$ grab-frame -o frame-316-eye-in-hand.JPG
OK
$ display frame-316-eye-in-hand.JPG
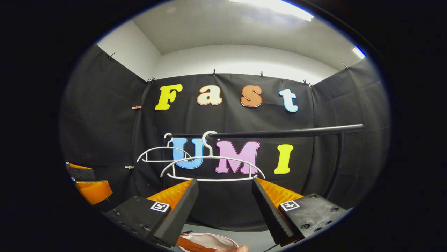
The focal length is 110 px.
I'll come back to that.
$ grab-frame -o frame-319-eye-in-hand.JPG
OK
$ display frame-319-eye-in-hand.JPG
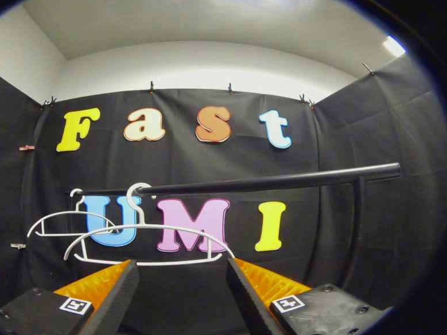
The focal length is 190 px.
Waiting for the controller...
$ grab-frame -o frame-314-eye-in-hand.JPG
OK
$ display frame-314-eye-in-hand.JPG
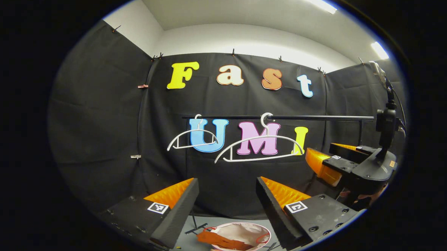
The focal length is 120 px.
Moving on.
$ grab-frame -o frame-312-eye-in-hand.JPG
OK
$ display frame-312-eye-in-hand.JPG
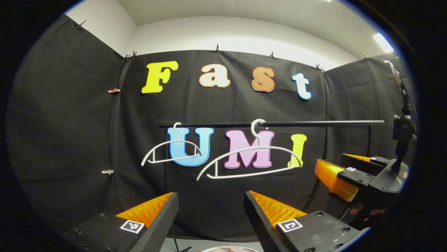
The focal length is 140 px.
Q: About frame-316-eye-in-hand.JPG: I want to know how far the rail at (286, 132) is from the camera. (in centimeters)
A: 21.9
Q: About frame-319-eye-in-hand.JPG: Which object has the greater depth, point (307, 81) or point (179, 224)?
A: point (307, 81)
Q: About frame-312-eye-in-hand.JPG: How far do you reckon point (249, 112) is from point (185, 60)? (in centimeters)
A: 72.1
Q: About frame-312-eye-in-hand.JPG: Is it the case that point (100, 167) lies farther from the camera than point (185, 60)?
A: No
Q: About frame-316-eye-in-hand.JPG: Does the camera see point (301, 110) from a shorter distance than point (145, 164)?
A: No
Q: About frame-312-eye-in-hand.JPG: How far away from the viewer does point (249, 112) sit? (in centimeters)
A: 100.9
